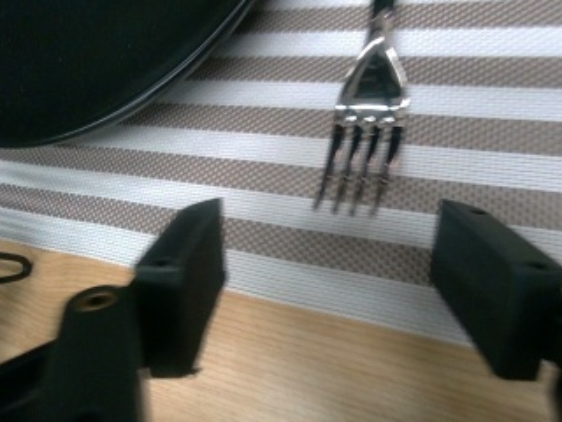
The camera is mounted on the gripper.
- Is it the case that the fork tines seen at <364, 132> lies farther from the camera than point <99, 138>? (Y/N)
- N
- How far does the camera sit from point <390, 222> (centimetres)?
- Roughly 12.3 centimetres.
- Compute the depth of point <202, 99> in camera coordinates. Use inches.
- Somewhere near 6.3 inches.
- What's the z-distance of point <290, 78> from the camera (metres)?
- It's about 0.149 metres away.
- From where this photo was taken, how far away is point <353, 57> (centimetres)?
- That's 14.2 centimetres.
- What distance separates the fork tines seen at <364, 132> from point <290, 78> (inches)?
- Approximately 1.5 inches.
